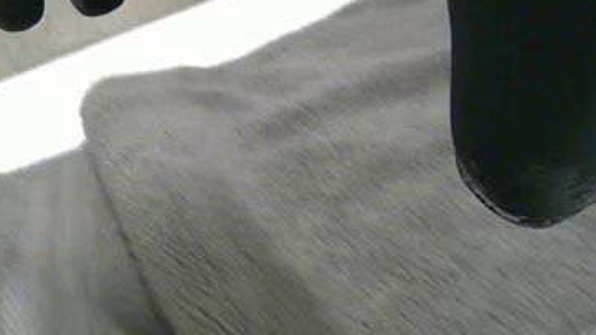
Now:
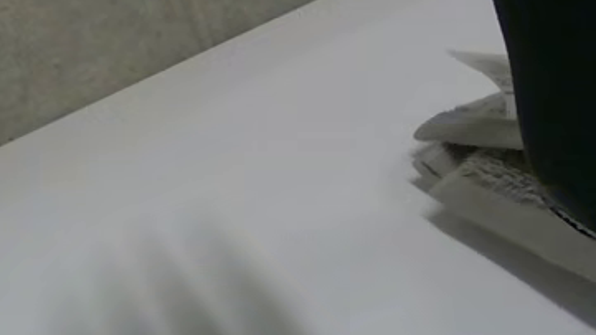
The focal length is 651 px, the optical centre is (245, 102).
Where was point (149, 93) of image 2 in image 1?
[164, 31]
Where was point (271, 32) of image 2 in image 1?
out of view
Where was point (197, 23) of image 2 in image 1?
out of view
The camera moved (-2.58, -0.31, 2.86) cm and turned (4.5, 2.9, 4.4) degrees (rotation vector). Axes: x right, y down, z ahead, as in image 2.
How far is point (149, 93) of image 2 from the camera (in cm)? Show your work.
In image 1: (164, 31)
Lens distortion: small
Corrected for the turn = (164, 31) rotated by (-4.5, -2.9, -4.4) degrees = (128, 90)
Shift in x = 128 - 149 = -21 px
Pixels from centre = 128 - 245 = -117 px
Depth = (focal length * move right - pixels from centre * move ahead) / shift = (651 * (-2.58) - (-117) * 2.86) / (-21) = (-1679.58 - (-334.62)) / (-21) = -1344.96 / (-21) = 64.0 cm
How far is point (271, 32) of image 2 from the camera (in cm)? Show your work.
In image 1: out of view, so can't triangulate
Depth ~ 68.3 cm
